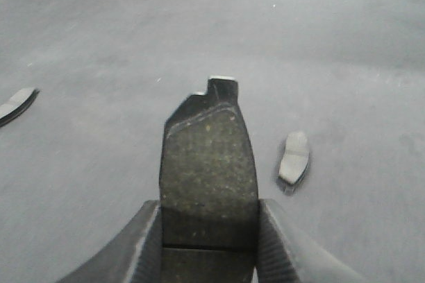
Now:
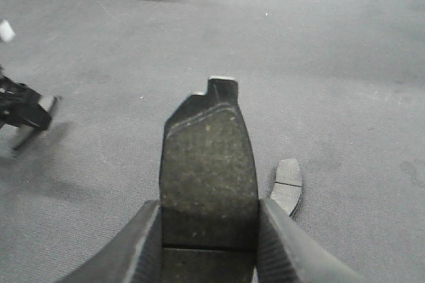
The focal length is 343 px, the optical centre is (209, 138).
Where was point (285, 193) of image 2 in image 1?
[294, 162]
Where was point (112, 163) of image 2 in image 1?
[135, 136]
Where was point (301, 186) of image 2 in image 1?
[308, 157]
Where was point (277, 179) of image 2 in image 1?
[286, 150]
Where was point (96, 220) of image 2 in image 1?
[123, 183]
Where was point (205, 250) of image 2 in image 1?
moved
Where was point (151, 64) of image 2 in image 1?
[166, 51]
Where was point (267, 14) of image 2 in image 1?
[274, 5]
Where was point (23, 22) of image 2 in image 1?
[43, 12]
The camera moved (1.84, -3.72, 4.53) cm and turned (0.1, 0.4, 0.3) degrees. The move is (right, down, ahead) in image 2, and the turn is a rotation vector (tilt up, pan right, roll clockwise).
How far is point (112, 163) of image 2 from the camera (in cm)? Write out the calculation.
Same point in image 1: (135, 136)
Lens distortion: small
Without the rotation = (135, 136) rotated by (-0.1, -0.4, -0.3) degrees = (132, 137)
Shift in y = 137 - 163 = -26 px
Pixels from centre = 137 - 138 = -1 px
Depth = (focal length * move down - pixels from centre * move ahead) / shift = (343 * (-3.72) - (-1) * 4.53) / (-26) = (-1275.96 - (-4.53)) / (-26) = -1271.43 / (-26) = 48.9 cm
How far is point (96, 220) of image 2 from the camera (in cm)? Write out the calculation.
Same point in image 1: (123, 183)
Lens distortion: small
Without the rotation = (123, 183) rotated by (-0.1, -0.4, -0.3) degrees = (121, 184)
Shift in y = 184 - 220 = -36 px
Pixels from centre = 184 - 138 = 46 px
Depth = (focal length * move down - pixels from centre * move ahead) / shift = (343 * (-3.72) - 46 * 4.53) / (-36) = (-1275.96 - 208.38) / (-36) = -1484.34 / (-36) = 41.2 cm
